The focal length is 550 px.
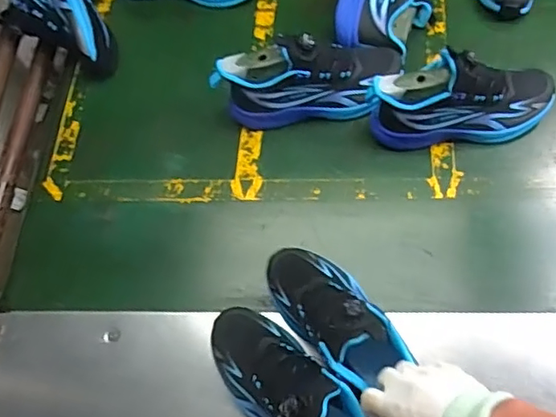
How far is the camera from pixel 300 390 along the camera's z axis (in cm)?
56.4

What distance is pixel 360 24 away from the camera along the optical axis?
0.876m

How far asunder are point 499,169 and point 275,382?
0.472m

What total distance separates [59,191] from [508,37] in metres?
0.776

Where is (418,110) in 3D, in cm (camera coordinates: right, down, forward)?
(20.2, -13.9, 76.1)

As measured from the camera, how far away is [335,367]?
578 millimetres

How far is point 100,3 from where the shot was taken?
107.2 centimetres

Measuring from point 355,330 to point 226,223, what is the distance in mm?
336

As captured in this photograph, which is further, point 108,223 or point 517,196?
point 108,223

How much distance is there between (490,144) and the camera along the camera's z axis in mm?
824

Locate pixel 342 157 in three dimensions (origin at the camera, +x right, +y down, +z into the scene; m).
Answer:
(0.108, -0.082, 0.884)

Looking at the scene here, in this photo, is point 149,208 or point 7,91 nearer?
point 149,208

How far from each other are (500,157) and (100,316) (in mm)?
623

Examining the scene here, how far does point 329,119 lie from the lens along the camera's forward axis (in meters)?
0.868

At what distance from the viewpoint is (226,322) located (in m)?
0.678

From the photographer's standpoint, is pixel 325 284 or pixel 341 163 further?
pixel 341 163

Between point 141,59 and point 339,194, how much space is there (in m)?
0.436

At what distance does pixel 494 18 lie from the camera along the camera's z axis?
91.1 cm

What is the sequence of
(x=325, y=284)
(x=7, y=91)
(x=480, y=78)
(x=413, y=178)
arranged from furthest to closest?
1. (x=7, y=91)
2. (x=413, y=178)
3. (x=480, y=78)
4. (x=325, y=284)

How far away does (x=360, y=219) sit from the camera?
0.796 meters

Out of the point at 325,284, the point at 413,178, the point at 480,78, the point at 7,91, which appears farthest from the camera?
the point at 7,91

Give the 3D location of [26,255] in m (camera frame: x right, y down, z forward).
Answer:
(-0.376, 0.072, 0.880)

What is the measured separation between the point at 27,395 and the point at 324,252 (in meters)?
0.429
